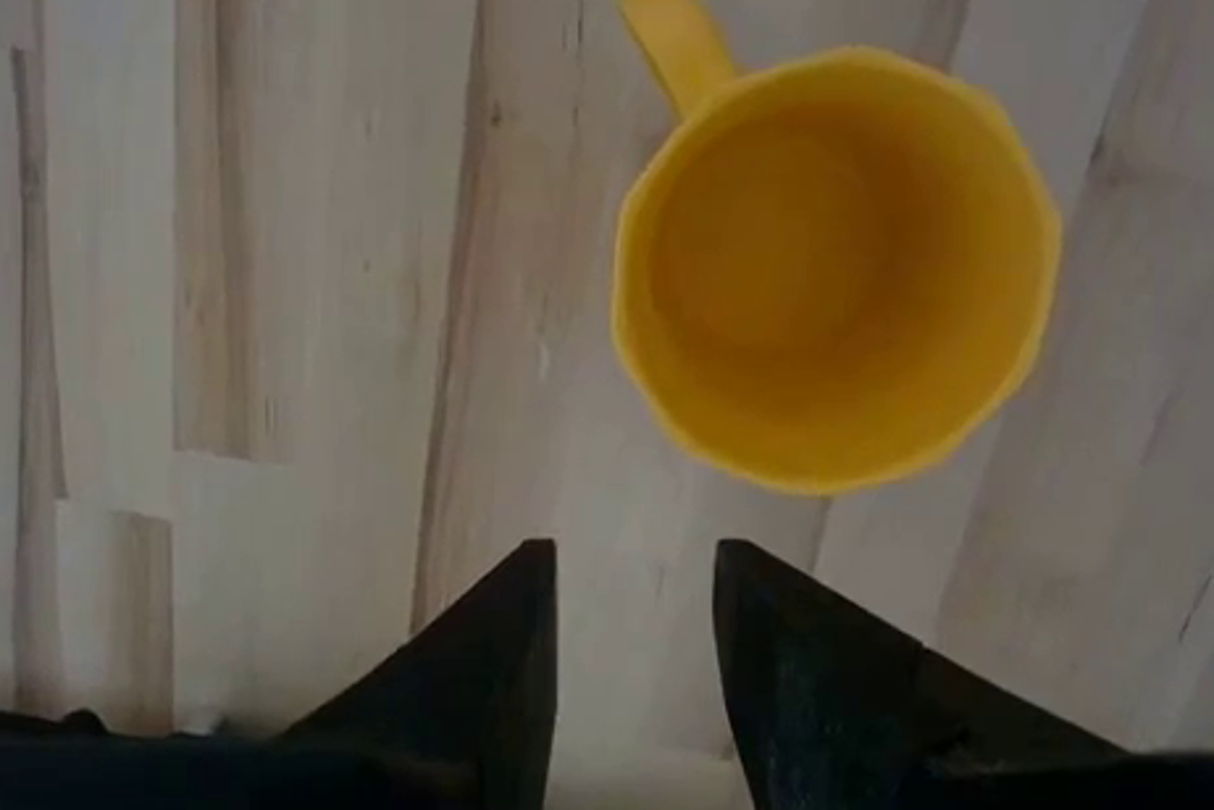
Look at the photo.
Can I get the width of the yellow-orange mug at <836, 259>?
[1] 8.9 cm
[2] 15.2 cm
[1]
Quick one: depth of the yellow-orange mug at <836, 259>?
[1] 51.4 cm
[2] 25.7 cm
[2]
